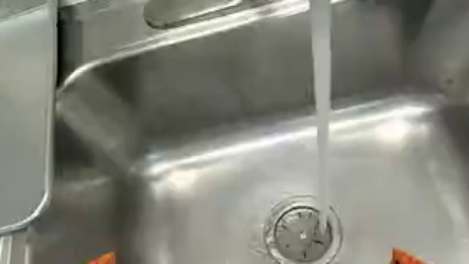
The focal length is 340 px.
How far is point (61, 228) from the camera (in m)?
0.361
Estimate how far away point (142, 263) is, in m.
0.493
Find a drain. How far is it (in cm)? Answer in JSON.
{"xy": [299, 244], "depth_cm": 50.9}
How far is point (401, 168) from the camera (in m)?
0.511
